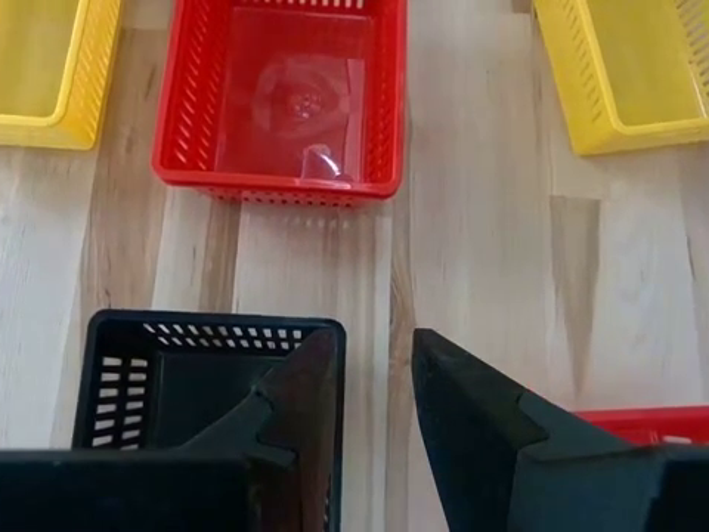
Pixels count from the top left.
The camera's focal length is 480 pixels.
Operator: To tow the black basket at 176,364 further from the centre of the photo, which side of it should the rope be tied to, right or left?
Robot: left
Operator: From the middle of the image, which direction, right or left, should a sideways sweep go so that it reaches the border having never met the black basket at 176,364?
Robot: right
